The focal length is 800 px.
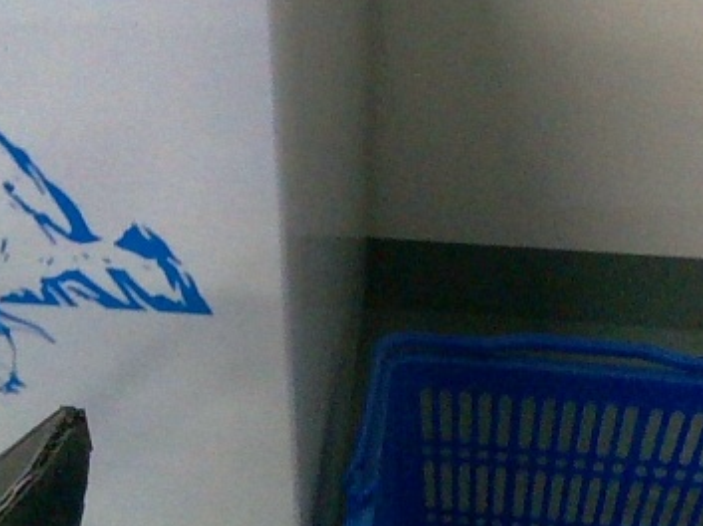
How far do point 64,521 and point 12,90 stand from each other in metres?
0.256

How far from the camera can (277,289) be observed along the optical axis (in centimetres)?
35.2

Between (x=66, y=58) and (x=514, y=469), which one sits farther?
(x=514, y=469)

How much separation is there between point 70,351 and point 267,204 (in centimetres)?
12.5

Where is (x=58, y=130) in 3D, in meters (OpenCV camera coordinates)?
(-0.117, -0.053, 0.315)

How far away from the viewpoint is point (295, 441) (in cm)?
40.4

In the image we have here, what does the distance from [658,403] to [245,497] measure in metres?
0.349

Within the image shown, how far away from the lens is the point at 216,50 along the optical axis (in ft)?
0.966

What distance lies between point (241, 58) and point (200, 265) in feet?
0.310

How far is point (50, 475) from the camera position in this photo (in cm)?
8.8

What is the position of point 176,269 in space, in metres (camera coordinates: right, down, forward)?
(-0.076, 0.003, 0.346)

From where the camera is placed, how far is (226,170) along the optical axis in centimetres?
32.1

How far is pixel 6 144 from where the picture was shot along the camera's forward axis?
31.9cm

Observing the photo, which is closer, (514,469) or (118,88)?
(118,88)

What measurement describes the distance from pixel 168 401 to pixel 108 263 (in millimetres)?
79

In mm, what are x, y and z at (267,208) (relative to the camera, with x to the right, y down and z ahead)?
(-35, -23, 331)

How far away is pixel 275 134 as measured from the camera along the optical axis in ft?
1.036

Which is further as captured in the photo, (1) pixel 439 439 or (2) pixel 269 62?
(1) pixel 439 439

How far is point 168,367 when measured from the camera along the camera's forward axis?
1.225ft

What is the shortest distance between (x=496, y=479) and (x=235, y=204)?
42.9 cm

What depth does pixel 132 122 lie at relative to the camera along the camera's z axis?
31.1cm
